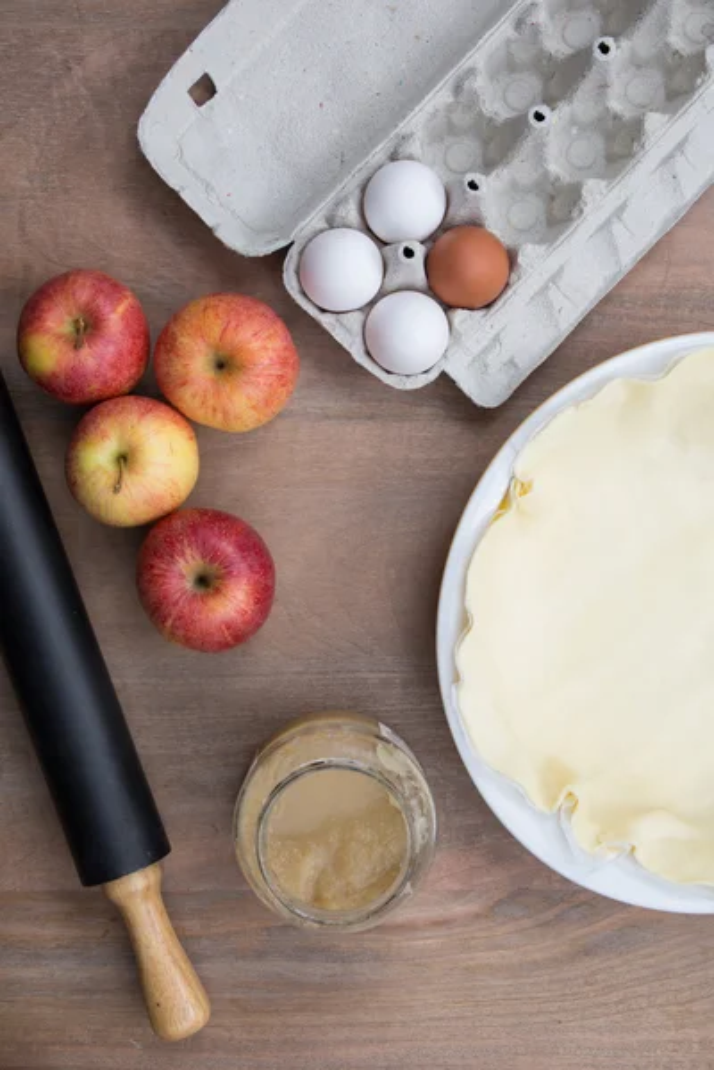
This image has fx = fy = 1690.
### What depth would a depth sensor at the camera report for the brown egg at (468, 268)? Tell me briefly.
The depth of the brown egg at (468, 268) is 84.6cm.

### The red apple at (206, 578) and the jar rim at (334, 913): distance? Use a full sentence.
Measured in 3D, the distance from the red apple at (206, 578) to the jar rim at (334, 913) is 18.2cm.

### Need depth of the wooden rolling pin handle from the camera. Tell me briefly.
The wooden rolling pin handle sits 88.1cm from the camera.

### Based on this photo, what's the distance between the wooden rolling pin handle at (159, 956) and the brown egg at (468, 268)? Use a full sentence.
The distance from the wooden rolling pin handle at (159, 956) to the brown egg at (468, 268) is 38.9cm.

